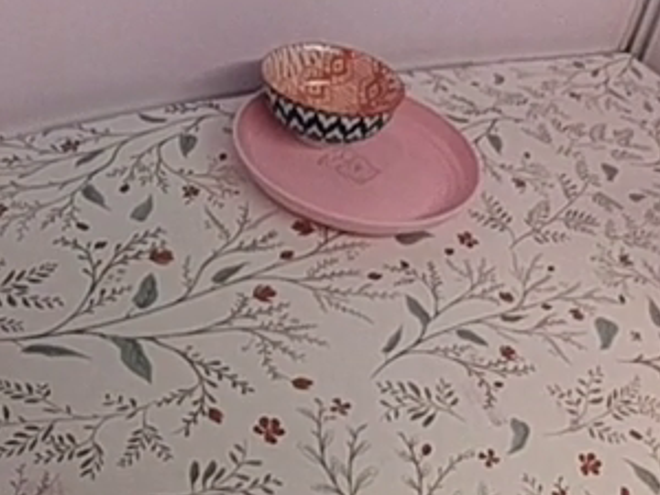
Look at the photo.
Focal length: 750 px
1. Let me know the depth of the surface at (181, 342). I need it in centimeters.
43.9 cm
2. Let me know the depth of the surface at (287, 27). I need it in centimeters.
66.6 cm
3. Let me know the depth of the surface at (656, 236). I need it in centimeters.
62.4 cm
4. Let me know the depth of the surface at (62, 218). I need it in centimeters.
50.2 cm
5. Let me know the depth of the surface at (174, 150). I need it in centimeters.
58.1 cm
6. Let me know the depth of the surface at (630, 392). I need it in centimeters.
48.0 cm
